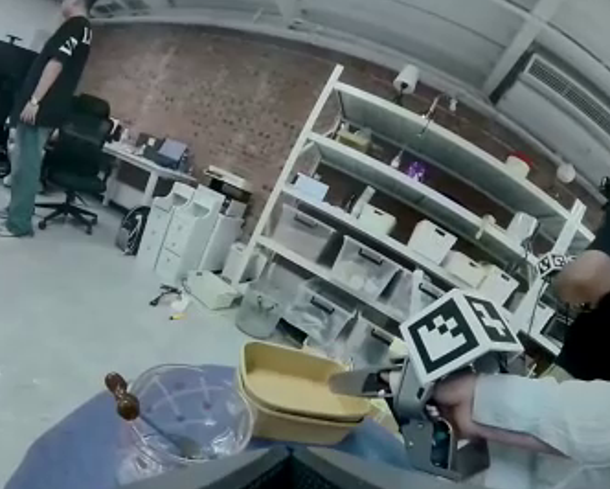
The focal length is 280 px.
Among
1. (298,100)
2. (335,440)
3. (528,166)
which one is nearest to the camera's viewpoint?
(335,440)

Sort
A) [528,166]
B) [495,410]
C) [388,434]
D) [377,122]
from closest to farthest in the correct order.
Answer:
1. [495,410]
2. [388,434]
3. [528,166]
4. [377,122]

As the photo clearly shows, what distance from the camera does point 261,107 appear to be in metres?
2.80

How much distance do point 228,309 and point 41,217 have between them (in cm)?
189.3

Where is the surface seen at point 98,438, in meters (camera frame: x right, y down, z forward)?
(-0.174, 0.152, 0.157)

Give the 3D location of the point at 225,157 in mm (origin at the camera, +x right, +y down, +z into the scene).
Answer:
(-806, -924, 2858)

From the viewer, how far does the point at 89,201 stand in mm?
2896

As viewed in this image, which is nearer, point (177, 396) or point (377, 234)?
point (177, 396)

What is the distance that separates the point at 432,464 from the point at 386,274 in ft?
5.52

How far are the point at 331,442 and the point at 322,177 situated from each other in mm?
2460

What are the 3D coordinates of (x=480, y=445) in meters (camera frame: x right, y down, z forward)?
(0.174, 0.180, 0.196)

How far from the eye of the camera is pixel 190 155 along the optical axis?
2937 mm

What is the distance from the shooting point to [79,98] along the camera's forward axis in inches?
80.05

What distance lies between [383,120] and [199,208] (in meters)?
1.59

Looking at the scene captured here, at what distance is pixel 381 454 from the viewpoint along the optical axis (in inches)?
12.03

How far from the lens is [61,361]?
81.1cm

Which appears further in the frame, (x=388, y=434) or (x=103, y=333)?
(x=103, y=333)

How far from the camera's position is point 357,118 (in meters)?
2.41

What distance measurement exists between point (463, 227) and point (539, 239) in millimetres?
807

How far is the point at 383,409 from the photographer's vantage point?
1393 millimetres

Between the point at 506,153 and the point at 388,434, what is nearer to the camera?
the point at 388,434

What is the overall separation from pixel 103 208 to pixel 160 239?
5.290ft

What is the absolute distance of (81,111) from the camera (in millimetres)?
2048
